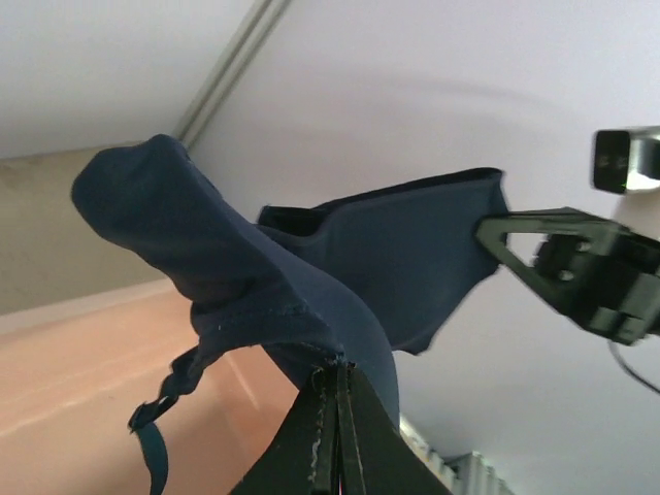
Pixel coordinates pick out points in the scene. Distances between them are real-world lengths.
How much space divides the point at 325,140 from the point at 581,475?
650mm

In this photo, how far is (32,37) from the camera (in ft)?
1.164

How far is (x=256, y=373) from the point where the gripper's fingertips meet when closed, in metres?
0.361

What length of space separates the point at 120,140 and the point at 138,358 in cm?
33.2

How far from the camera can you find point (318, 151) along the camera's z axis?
0.597 metres

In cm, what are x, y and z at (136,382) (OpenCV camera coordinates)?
(-19.3, 13.2, 39.6)

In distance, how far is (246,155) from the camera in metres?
0.645

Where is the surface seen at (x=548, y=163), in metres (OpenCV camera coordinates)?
(0.264, -0.104, 0.488)

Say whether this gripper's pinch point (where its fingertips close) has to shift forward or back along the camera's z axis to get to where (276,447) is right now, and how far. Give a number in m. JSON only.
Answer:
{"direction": "back", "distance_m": 0.034}

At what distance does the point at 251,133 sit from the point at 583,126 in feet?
1.479

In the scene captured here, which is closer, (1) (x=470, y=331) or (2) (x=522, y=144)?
(2) (x=522, y=144)

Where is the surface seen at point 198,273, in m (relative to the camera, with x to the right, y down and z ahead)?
(-0.034, 0.006, 0.102)

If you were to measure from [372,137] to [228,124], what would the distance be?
9.42 inches

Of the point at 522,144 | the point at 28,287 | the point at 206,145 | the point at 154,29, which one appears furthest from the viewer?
the point at 206,145

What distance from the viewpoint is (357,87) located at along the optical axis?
54.4cm

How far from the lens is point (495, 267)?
285 mm

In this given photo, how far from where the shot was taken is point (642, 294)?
0.232m

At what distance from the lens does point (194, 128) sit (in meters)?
0.648

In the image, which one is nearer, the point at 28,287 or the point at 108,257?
the point at 28,287

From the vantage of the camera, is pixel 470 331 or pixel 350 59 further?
pixel 470 331

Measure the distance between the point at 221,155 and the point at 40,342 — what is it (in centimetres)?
46.0

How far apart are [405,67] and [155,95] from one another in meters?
0.338

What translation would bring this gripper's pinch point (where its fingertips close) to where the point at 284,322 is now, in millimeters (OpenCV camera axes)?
(-13, -16, 1)

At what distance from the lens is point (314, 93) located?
1.867ft

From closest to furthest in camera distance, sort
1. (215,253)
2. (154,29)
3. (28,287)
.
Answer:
(215,253), (28,287), (154,29)

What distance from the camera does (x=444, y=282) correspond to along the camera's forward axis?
0.267 metres

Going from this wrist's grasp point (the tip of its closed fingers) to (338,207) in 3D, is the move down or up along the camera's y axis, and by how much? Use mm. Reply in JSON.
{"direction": "up", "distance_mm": 56}
